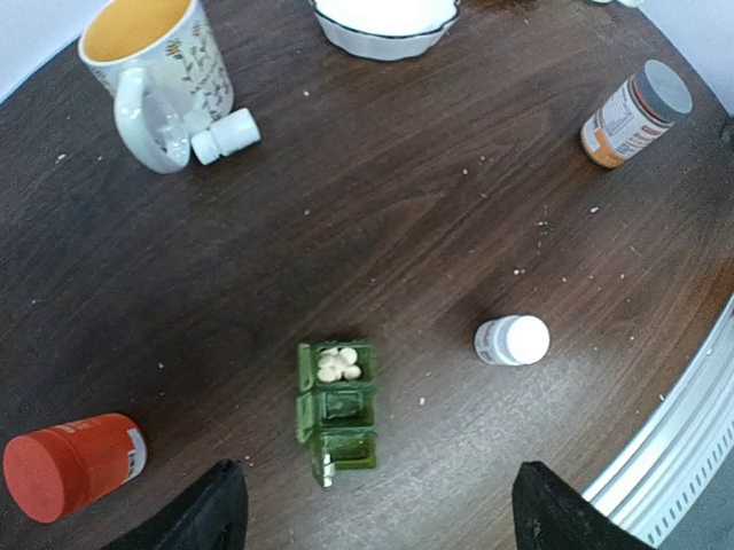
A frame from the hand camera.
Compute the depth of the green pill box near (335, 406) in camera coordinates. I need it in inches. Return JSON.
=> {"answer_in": 10.2}
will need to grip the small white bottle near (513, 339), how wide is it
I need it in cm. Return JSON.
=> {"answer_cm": 3.1}
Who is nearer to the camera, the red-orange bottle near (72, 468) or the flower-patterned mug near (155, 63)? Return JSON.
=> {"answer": "red-orange bottle"}
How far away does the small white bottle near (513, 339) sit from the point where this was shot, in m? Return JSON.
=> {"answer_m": 0.218}
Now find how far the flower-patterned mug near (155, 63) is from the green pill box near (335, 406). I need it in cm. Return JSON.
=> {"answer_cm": 25.5}
